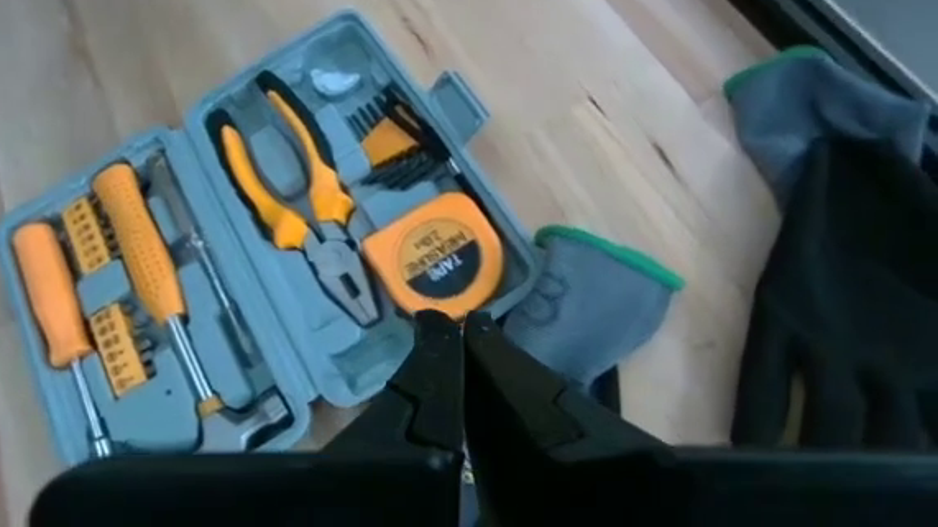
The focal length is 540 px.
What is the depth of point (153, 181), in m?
0.31
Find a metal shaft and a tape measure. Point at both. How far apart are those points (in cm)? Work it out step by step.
Metal shaft: at (96, 426), depth ≈ 26.3 cm
Tape measure: at (436, 252), depth ≈ 25.5 cm
Difference across the image ≈ 18.9 cm
Depth difference = 26.3 − 25.5 = 0.8 cm
Distance = √(difference across the image² + depth difference²) = √(18.9² + 0.8²) = 18.9 cm
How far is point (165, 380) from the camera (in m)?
0.27
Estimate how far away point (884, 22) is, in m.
0.27
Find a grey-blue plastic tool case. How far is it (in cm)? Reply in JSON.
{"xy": [331, 358], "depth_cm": 25.6}
